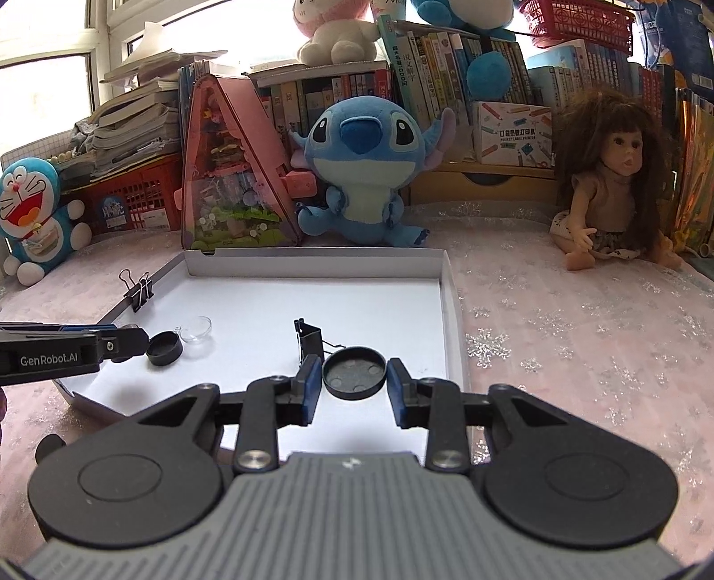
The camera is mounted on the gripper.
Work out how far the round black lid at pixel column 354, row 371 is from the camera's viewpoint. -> 15.2 centimeters
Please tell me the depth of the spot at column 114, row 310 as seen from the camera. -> 26.1 centimeters
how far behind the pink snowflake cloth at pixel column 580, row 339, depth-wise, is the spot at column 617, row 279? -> 7.0 centimeters
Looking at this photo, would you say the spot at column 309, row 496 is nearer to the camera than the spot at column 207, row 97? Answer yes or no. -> Yes
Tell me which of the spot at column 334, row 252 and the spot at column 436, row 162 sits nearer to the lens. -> The spot at column 334, row 252
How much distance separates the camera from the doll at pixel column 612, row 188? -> 32.2 centimeters
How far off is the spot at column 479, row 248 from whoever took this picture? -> 38.4 centimeters
